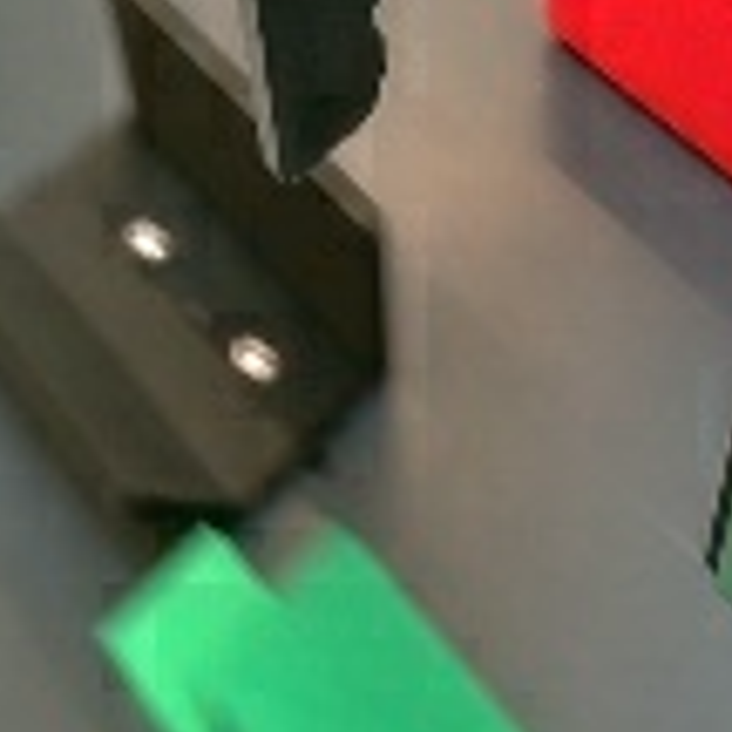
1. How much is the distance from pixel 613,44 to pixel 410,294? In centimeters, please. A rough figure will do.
about 10 centimeters
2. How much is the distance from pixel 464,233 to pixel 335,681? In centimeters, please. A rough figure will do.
about 20 centimeters
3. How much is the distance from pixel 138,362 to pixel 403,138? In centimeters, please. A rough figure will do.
about 11 centimeters
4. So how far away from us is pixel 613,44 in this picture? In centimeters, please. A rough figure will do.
about 36 centimeters
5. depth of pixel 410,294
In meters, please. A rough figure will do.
about 0.33 meters
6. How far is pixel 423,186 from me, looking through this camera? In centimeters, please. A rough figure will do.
about 35 centimeters
